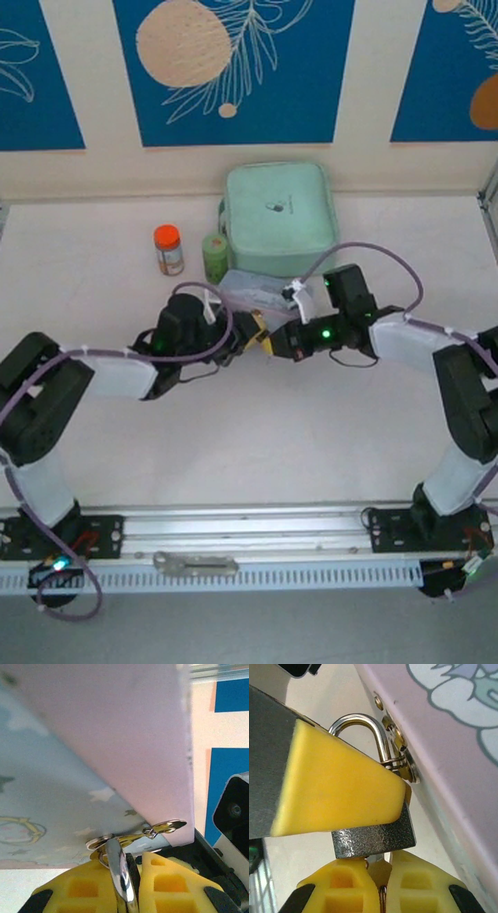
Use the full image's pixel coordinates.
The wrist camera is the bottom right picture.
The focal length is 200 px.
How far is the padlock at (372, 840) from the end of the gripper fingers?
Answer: 0.020 m.
